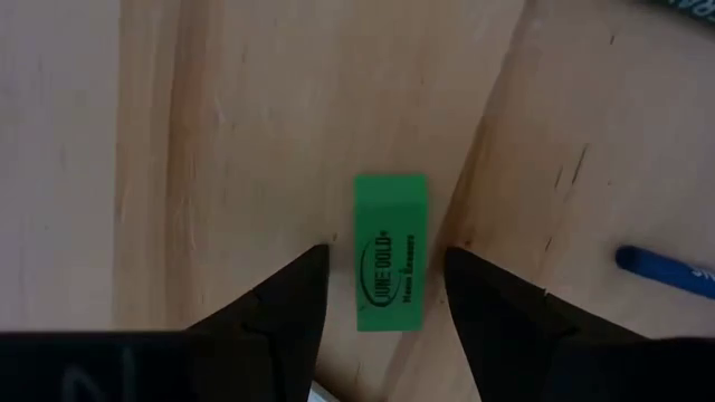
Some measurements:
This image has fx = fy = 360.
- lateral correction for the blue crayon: right
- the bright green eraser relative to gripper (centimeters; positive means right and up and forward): -0.2, 0.9, -0.7
